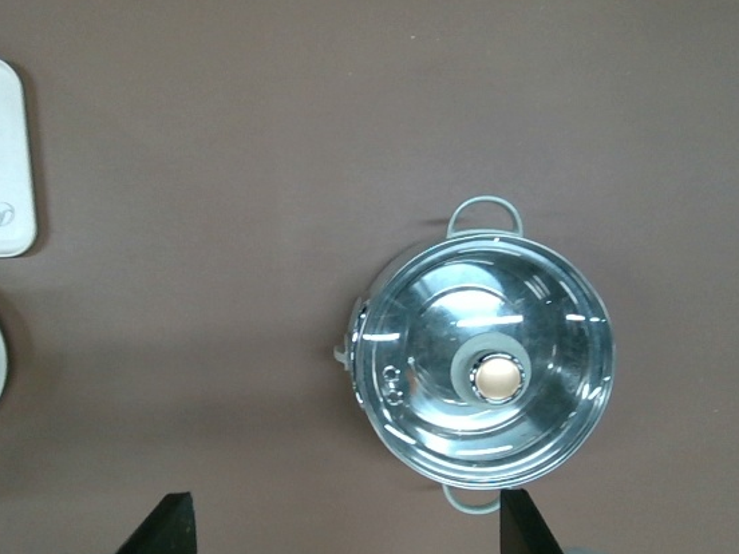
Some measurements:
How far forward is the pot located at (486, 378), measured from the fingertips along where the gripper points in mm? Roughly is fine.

268

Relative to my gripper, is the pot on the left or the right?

right

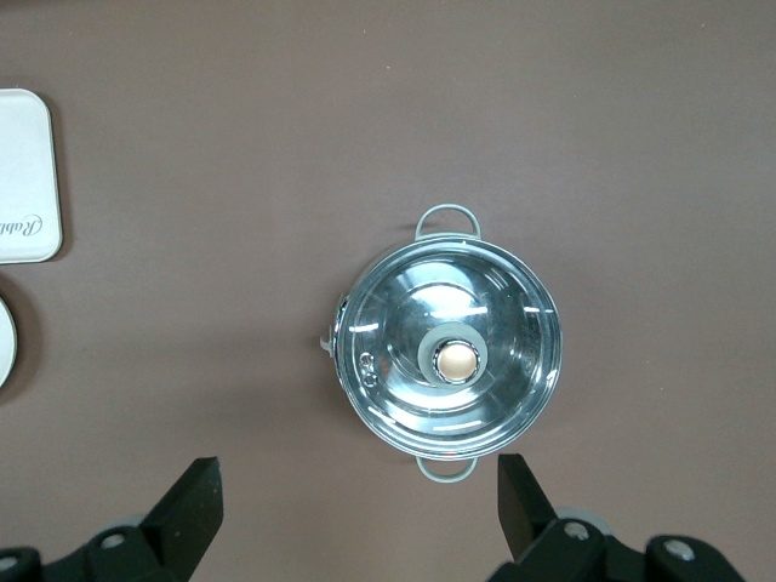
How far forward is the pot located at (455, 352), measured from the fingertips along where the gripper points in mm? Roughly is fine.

286

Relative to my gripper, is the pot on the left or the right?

right

